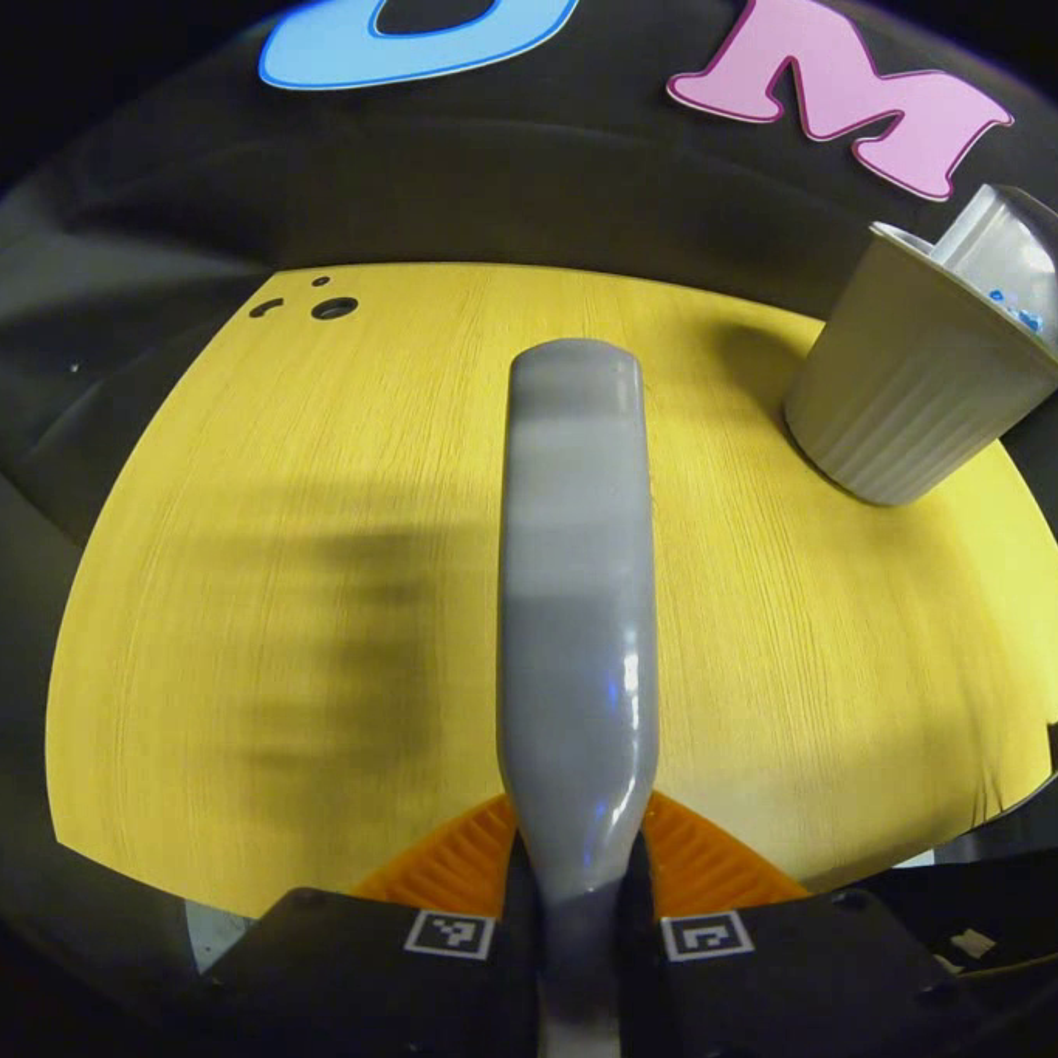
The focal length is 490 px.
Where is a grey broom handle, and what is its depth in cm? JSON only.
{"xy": [578, 620], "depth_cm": 9.7}
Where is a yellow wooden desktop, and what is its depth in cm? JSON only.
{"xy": [290, 620], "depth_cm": 28.1}
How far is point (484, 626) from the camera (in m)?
0.302
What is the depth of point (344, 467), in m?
0.345
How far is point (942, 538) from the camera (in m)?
0.415
